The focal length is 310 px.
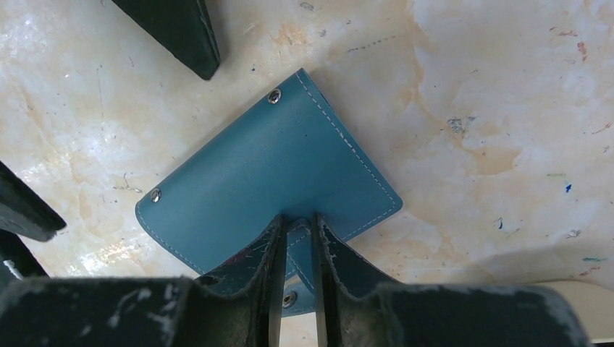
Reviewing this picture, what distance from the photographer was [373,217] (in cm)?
14.9

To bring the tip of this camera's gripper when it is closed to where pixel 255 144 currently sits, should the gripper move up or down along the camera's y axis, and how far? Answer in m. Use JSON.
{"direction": "up", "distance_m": 0.033}

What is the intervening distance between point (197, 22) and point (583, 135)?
17.5 centimetres

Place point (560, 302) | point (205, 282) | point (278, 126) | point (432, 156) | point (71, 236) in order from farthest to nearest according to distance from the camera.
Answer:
point (71, 236) > point (432, 156) > point (278, 126) > point (205, 282) > point (560, 302)

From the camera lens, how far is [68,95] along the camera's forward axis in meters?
0.162

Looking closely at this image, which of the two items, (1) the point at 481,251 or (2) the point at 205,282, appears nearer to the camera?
(2) the point at 205,282

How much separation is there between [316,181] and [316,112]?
0.031m

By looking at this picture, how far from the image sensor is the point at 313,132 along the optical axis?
130mm

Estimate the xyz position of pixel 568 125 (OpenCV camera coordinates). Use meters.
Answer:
(0.118, -0.023, 0.140)

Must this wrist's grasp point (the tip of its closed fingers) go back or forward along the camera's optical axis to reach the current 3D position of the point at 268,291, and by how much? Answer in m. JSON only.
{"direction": "back", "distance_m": 0.078}

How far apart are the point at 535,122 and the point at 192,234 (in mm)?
167

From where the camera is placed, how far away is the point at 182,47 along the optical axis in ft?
0.434

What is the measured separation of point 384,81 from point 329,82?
25mm

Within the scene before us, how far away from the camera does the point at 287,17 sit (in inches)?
5.43

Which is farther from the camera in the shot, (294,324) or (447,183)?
(294,324)

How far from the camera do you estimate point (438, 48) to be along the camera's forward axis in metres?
0.135

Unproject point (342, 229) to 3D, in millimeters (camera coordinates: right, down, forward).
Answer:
(17, 26, 151)

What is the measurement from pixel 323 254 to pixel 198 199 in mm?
74

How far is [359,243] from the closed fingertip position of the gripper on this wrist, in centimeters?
4.2

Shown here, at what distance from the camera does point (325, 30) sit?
0.138 m

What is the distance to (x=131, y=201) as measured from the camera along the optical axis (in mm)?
179

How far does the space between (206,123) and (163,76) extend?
0.030 metres

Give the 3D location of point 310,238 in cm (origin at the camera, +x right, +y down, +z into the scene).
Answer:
(0.1, 2.9, 14.7)

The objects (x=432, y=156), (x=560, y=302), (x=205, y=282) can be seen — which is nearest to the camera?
(x=560, y=302)

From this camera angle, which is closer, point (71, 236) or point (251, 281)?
point (251, 281)

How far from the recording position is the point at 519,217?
0.156m

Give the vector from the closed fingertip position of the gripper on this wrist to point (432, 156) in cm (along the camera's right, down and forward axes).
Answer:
(6.4, -3.0, 0.2)
